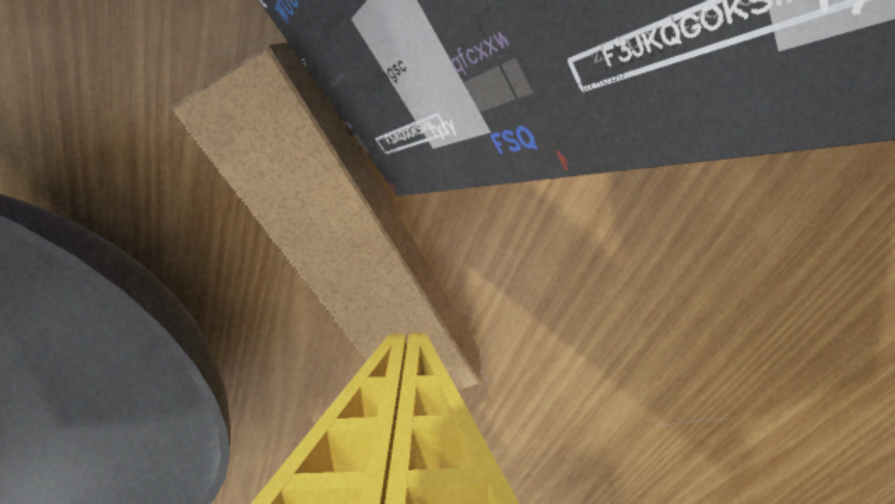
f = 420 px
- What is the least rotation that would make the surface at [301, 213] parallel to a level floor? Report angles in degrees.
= 0
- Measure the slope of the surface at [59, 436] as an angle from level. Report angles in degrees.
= 41
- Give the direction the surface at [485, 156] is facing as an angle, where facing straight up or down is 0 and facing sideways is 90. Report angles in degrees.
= 48
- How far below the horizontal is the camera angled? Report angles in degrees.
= 61
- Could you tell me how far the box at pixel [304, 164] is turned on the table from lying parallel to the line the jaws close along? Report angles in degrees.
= 65
